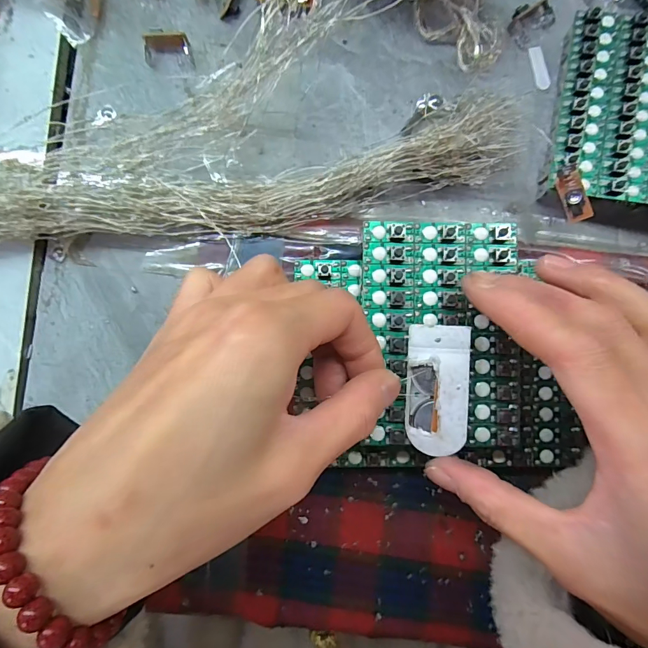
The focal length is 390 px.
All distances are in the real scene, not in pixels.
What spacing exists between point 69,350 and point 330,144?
169 millimetres

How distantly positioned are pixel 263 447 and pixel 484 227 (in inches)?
5.12

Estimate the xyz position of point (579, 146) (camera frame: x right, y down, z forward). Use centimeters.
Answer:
(12.2, -8.5, 18.7)

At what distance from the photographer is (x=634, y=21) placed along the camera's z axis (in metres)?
0.189

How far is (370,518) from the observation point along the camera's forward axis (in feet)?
0.625

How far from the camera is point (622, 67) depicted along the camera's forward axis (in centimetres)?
18.9

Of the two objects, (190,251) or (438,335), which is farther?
(190,251)

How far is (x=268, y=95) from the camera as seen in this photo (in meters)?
0.205

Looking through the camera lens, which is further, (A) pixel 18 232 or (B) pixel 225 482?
(A) pixel 18 232

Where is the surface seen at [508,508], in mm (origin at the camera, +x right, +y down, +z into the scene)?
(64, 65, 137)

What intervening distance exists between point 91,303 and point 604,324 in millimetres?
219

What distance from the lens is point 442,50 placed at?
20.6 cm

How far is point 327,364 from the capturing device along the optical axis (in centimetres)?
15.5

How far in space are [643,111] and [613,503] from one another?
18.3 cm

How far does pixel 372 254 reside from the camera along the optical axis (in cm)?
16.7

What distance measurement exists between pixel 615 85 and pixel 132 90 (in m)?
0.240

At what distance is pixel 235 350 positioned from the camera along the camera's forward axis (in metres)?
0.101

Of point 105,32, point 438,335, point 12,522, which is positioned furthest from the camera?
point 105,32

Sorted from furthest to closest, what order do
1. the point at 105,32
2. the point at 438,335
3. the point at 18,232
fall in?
the point at 105,32
the point at 18,232
the point at 438,335

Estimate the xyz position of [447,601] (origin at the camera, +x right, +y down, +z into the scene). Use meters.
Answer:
(0.059, 0.132, 0.187)

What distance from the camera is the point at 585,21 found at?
0.193 m

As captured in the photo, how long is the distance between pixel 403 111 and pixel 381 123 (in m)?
0.013

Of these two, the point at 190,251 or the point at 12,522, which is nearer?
the point at 12,522
